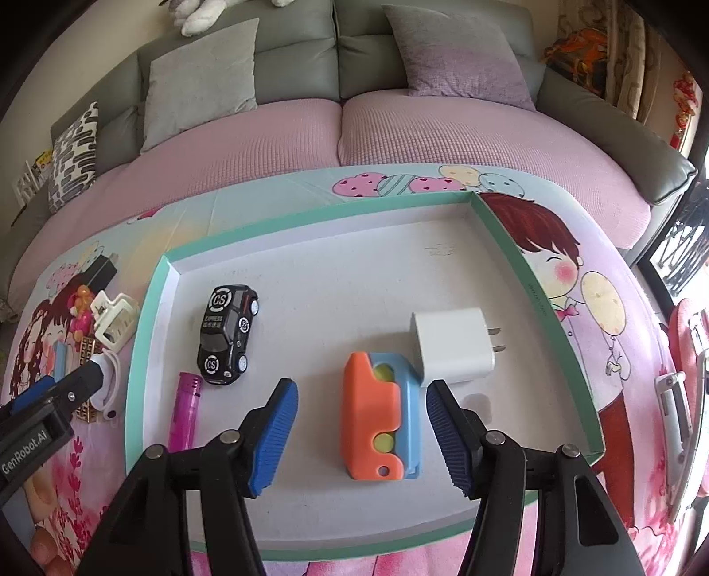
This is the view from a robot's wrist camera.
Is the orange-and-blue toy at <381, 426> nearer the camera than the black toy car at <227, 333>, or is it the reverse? orange-and-blue toy
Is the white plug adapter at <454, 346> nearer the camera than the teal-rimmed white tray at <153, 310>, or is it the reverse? white plug adapter
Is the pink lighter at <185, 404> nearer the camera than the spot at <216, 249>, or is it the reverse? pink lighter at <185, 404>
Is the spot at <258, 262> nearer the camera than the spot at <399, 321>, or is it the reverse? spot at <399, 321>
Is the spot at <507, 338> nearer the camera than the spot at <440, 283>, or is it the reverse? spot at <507, 338>
